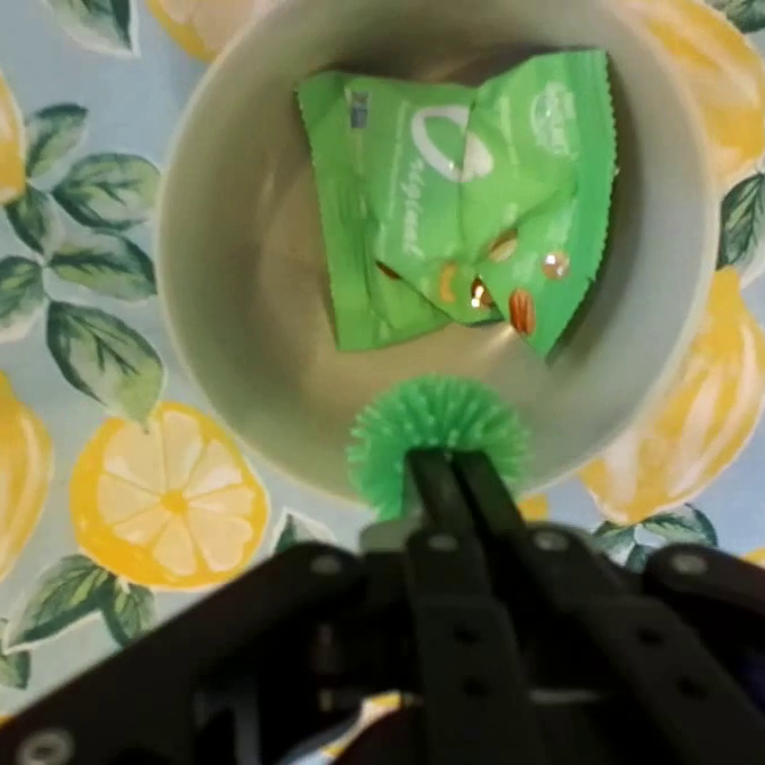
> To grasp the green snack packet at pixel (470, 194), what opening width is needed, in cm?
~8.3 cm
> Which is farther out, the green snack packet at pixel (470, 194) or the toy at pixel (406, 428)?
The green snack packet
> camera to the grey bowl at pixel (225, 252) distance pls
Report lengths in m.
~0.253 m
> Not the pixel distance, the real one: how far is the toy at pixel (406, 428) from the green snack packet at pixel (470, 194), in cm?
~9.5 cm
